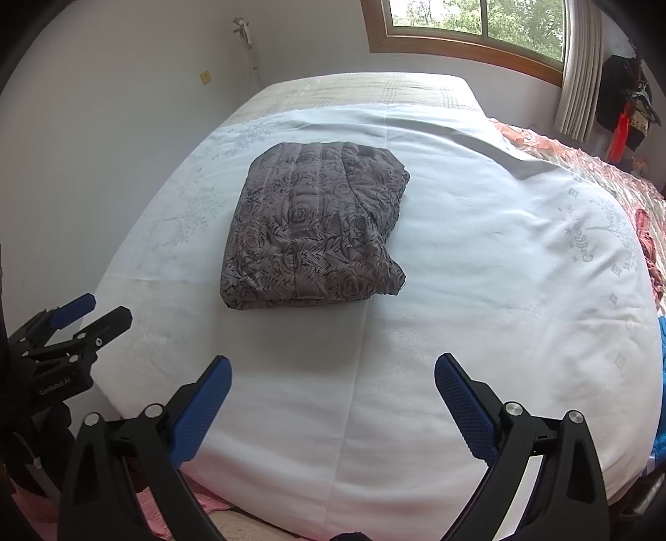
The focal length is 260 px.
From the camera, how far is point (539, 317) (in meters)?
0.253

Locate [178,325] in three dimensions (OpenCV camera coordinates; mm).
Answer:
(-251, 69, 361)

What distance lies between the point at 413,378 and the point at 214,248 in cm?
39.0

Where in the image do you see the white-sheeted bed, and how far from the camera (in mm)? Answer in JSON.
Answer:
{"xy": [478, 292], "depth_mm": 293}

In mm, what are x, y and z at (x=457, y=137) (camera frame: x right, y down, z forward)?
(290, -335, 460)

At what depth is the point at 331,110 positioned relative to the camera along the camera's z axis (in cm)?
62.9

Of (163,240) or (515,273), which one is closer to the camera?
(515,273)

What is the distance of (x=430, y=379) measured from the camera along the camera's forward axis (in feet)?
0.835

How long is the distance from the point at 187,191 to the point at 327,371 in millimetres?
599

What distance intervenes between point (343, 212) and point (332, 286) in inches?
3.43

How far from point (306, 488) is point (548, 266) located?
1.468 feet

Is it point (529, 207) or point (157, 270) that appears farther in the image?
point (157, 270)

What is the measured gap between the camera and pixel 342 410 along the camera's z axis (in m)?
0.257

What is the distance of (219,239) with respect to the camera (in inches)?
17.43

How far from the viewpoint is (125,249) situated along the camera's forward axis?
0.531 meters

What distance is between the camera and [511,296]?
0.278m

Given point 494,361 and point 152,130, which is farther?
point 152,130

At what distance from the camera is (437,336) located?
0.911 ft
